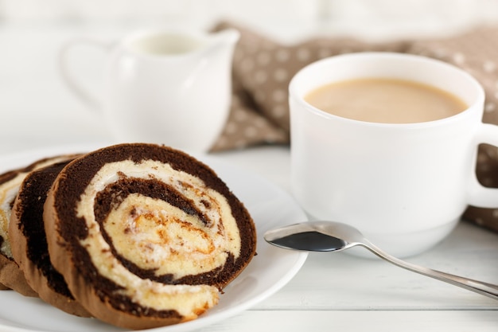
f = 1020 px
Judging by the image, how wide do you think the chocolate sponge cake seen at (145,234) is? Answer in a sentence.
The width of the chocolate sponge cake seen at (145,234) is 0.080 m.

If I'm looking through this camera, how far away is the chocolate sponge cake seen at (145,234)? Answer in a sentence.
The camera is separated from the chocolate sponge cake seen at (145,234) by 0.387 m.

